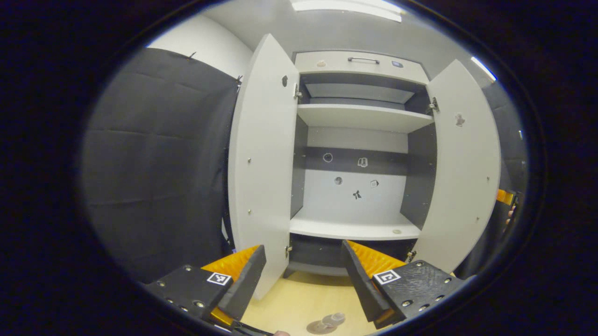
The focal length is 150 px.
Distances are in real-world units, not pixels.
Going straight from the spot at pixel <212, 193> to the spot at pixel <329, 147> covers 84 cm.
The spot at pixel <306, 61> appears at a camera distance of 41 cm.
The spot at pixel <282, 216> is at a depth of 41 cm.
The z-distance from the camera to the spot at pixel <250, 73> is 20 cm.
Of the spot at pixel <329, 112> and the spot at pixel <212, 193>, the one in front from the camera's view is the spot at pixel <329, 112>.
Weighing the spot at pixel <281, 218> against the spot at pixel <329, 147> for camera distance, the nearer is the spot at pixel <281, 218>.
